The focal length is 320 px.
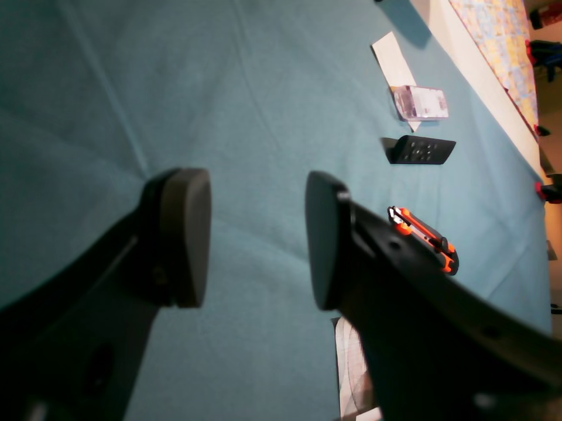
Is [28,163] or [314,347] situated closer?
[28,163]

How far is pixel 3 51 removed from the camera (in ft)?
0.565

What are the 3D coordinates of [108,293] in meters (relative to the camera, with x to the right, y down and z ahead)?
(-0.036, 0.017, 0.064)

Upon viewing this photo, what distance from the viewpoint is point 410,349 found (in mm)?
67

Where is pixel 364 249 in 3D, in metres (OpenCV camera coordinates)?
(0.020, 0.010, 0.080)

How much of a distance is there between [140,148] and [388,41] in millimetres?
412

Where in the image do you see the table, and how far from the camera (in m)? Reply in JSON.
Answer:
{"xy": [27, 117], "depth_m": 0.176}

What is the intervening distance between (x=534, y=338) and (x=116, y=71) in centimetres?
25.2

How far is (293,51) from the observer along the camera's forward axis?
33.8 centimetres

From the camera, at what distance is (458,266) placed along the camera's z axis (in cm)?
47.4

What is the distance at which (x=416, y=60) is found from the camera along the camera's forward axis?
1.724 feet

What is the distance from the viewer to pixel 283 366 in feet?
0.889

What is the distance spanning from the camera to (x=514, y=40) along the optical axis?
36.39 inches

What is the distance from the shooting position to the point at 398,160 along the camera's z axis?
43.3 centimetres

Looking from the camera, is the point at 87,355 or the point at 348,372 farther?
the point at 348,372

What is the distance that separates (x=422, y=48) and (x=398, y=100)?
16.2 cm

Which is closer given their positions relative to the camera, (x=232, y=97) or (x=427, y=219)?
(x=232, y=97)

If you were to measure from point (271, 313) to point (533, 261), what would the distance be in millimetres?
761
